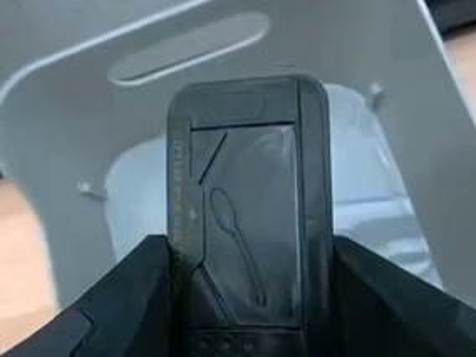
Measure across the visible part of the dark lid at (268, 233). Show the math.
True span ≈ 2.9 cm
Endpoints: (168, 235), (332, 232)
Span in the image = √((332 - 168)² + (235 - 232)²) = 164 px
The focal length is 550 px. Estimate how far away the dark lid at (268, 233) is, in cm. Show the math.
Distance from the camera = focal length · true span / span in the image = 550 · 2.9 / 164 = 9.7 cm
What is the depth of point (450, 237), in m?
0.181
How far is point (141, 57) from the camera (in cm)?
18.3
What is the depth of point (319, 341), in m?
0.091
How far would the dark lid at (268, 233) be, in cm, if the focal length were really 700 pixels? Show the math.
Distance from the camera = focal length · true span / span in the image = 700 · 2.9 / 164 = 12.4 cm
